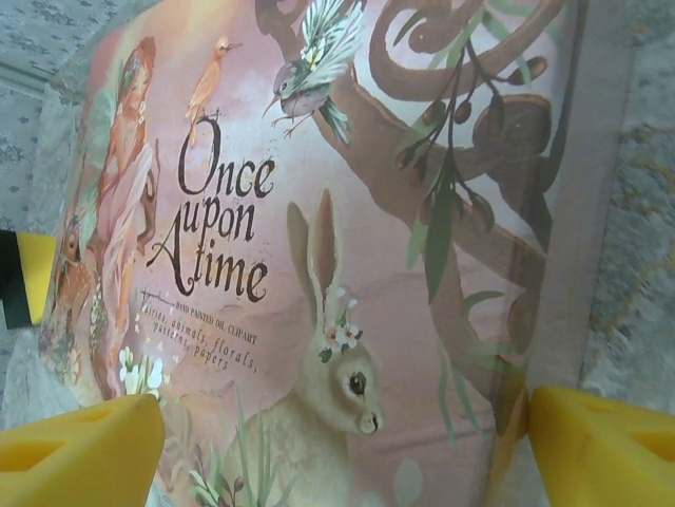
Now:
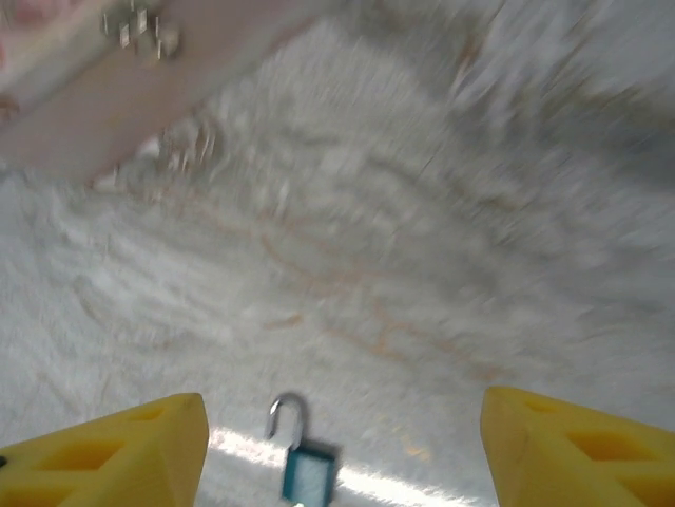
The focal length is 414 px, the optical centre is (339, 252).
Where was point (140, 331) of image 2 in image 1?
out of view
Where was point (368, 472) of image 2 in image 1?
out of view
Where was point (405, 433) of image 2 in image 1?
out of view
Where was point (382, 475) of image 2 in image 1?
out of view
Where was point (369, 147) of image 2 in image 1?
out of view
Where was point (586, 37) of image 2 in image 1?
out of view
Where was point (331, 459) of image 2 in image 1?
out of view
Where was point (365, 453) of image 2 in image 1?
out of view
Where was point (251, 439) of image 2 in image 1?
out of view
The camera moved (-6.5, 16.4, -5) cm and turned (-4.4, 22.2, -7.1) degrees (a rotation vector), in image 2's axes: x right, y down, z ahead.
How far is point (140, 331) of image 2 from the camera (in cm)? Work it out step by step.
Match in image 1: out of view, so can't triangulate
Depth ≈ 24.5 cm
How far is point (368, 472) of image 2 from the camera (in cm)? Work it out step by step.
Match in image 1: out of view, so can't triangulate
Depth ≈ 19.5 cm
